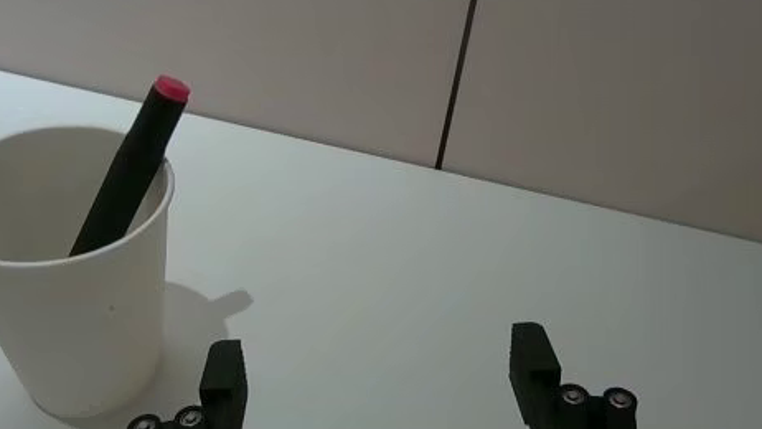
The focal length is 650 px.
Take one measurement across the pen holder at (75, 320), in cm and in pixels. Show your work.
Real size ≈ 12.9 cm
Edge pixels: (10, 137), (154, 368)
Size in the image = √((154 − 10)² + (368 − 137)²) = 272 px
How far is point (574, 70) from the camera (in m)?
0.421
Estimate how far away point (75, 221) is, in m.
0.312
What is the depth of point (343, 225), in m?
0.438
